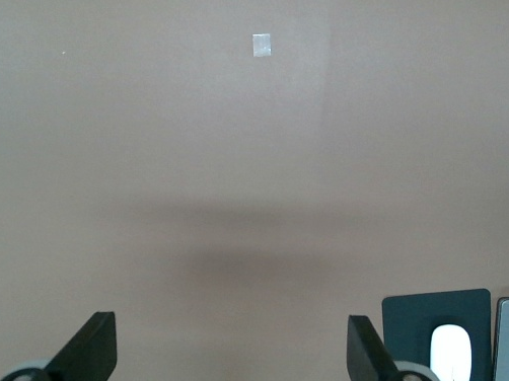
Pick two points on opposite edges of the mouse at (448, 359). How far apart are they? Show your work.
Actual span ≈ 6.0 cm
Edges: (430, 359), (470, 359)
Apparent span = 470 − 430 = 40 px
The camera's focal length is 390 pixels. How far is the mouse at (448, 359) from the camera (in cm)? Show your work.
Distance from the camera = focal length × actual span / apparent span = 390 × 6.0 / 40 = 58.5 cm
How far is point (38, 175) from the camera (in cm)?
57.6
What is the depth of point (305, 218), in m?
0.575
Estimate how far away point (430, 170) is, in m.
0.560
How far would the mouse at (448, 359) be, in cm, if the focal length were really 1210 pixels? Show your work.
Distance from the camera = focal length × actual span / apparent span = 1210 × 6.0 / 40 = 181.5 cm
